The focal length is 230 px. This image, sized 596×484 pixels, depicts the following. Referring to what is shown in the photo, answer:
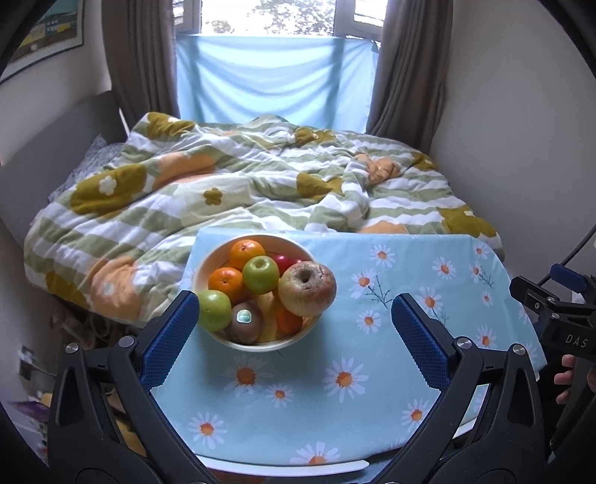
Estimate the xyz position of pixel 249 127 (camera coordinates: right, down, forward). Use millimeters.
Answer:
(-259, -540, 1147)

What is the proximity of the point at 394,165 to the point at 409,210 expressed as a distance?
282mm

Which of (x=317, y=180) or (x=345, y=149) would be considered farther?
(x=345, y=149)

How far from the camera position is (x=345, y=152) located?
1.03 metres

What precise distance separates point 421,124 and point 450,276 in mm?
1292

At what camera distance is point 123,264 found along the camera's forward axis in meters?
0.56

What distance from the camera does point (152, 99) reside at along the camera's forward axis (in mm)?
1050

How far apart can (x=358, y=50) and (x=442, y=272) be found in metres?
1.41

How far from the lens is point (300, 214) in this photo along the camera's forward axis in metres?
0.75

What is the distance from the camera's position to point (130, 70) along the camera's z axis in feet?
2.82

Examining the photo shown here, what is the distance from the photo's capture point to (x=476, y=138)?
845 mm

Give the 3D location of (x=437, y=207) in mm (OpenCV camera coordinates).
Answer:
(547, -77, 770)

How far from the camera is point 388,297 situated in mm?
353

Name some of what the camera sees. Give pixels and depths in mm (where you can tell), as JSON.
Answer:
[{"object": "red apple", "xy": [282, 262]}, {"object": "cream bowl", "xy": [224, 247], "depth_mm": 367}, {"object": "light blue daisy cloth", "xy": [373, 353], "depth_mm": 285}, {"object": "large brownish apple", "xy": [306, 289], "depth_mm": 259}, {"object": "rumpled flowered duvet", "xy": [230, 194], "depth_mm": 754}, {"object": "stickered kiwi", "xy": [244, 322], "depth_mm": 267}]

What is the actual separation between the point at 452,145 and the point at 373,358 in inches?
50.97

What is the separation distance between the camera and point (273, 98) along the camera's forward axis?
132.8 cm

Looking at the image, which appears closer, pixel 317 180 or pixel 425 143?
pixel 317 180

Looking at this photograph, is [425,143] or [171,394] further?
[425,143]
